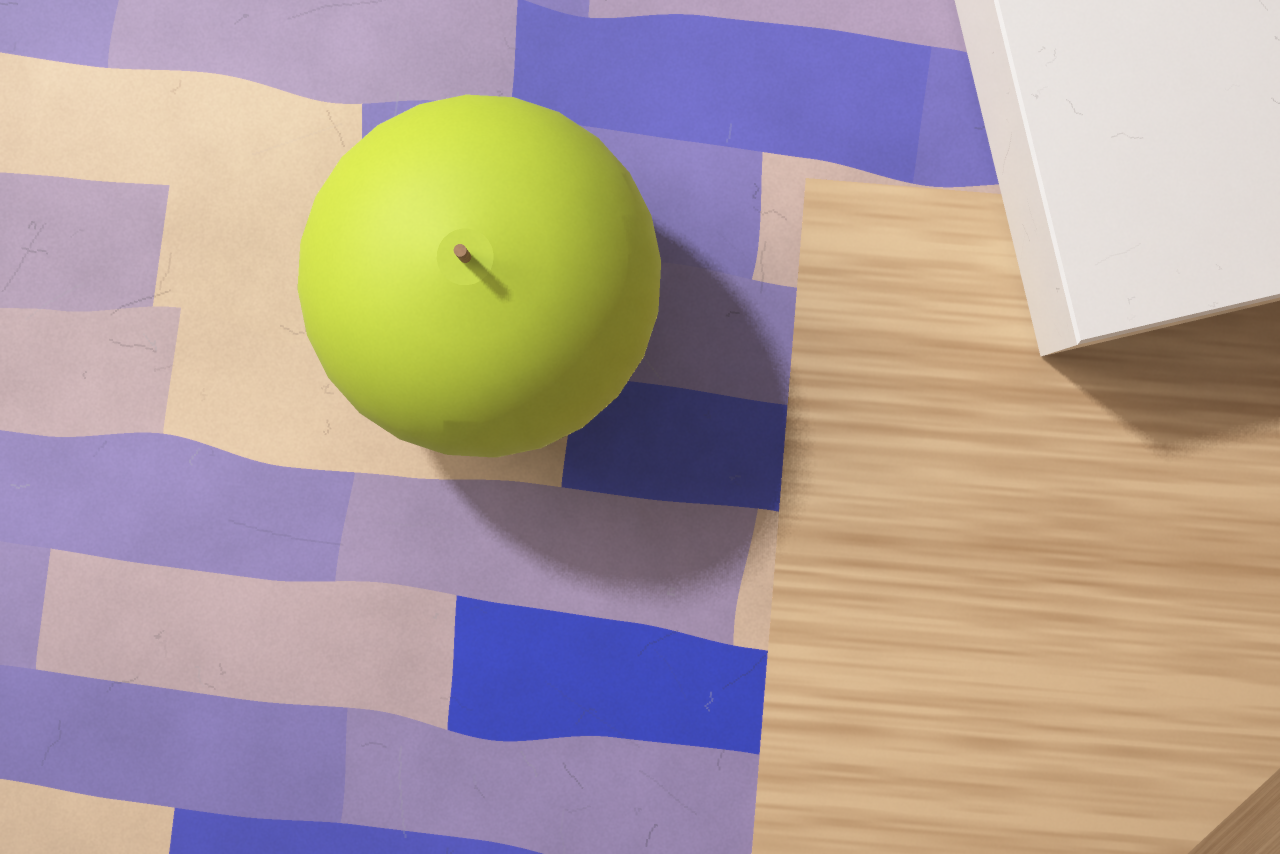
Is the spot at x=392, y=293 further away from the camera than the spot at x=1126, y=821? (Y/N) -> N
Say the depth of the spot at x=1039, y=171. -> 398mm
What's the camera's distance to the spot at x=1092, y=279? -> 397mm
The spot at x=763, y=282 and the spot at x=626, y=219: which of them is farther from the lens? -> The spot at x=763, y=282
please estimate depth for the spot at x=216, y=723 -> 433mm
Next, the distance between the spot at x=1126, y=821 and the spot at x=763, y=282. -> 156mm
